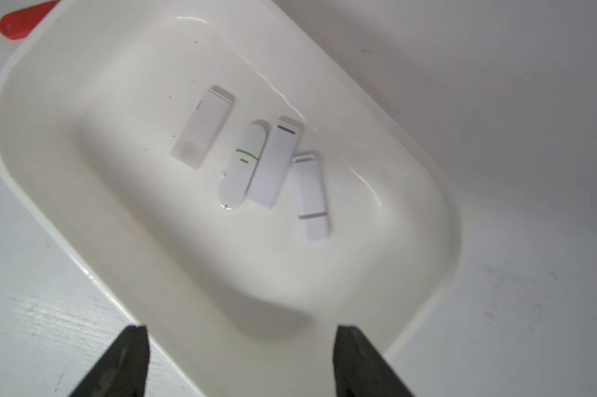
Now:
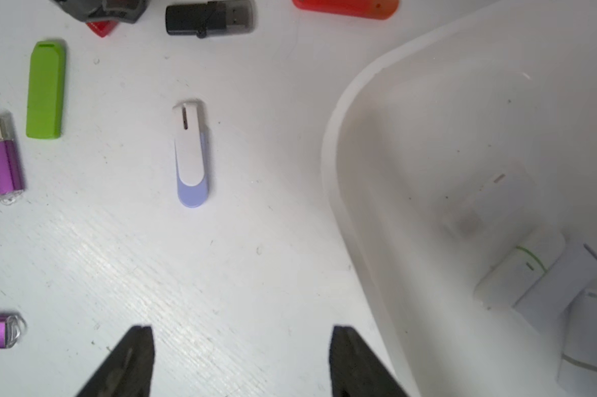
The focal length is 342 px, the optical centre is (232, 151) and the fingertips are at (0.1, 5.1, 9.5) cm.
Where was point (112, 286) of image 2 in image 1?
out of view
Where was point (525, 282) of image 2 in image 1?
[246, 174]
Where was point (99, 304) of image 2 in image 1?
out of view
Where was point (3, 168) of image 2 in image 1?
out of view
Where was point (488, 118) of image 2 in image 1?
[182, 62]
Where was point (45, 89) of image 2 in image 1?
out of view
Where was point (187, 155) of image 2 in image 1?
out of view
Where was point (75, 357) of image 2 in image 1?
out of view
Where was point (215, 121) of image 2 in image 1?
out of view
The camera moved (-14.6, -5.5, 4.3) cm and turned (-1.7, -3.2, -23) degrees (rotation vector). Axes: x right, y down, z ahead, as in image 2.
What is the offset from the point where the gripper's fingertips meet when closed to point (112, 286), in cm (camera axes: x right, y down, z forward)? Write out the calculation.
In image 1: out of view, so can't triangulate
Depth by eye ~ 21.0 cm
Right of the camera ~ -7.4 cm
Down from the camera ~ 7.8 cm
Offset = (right, down, depth) - fingertips = (-7.4, 7.8, 21.0) - (0.1, 5.1, 9.5) = (-7.5, 2.7, 11.5) cm
Between the fingers? no
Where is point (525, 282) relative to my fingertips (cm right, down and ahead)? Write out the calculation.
In image 1: (246, 174)
Lens distortion: small
With the camera's turn undone = (246, 174) rotated by (1.7, 3.2, 23) degrees = (257, 172)
Parallax in x = 257 - 525 = -268 px
Pixels from centre = 257 - 232 = 25 px
Depth = (focal length * move right - pixels from centre * move ahead) / parallax = (342 * (-14.6) - 25 * 4.3) / (-268) = (-4993.2 - 107.5) / (-268) = -5100.7 / (-268) = 19.0 cm
Right of the camera ~ 16.3 cm
Down from the camera ~ 6.8 cm
Offset = (right, down, depth) - fingertips = (16.3, 6.8, 19.0) - (0.1, 5.1, 9.5) = (16.2, 1.7, 9.5) cm
Between the fingers? no
